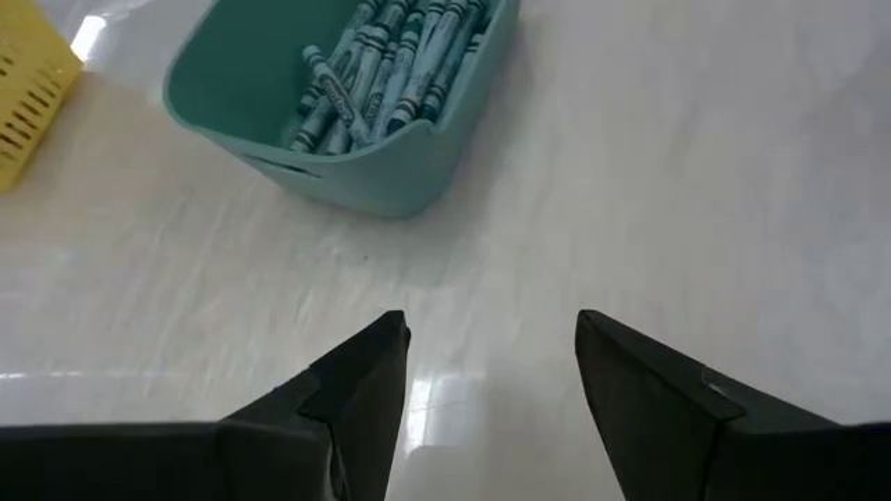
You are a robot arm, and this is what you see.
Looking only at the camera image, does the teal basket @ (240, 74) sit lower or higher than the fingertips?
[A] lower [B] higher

B

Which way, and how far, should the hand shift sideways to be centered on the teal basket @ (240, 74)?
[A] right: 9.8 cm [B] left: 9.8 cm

B

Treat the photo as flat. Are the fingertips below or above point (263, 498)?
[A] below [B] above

B

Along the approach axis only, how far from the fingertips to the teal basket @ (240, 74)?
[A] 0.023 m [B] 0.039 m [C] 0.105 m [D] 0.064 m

C

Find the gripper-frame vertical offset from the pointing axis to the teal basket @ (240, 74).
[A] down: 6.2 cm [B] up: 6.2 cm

B

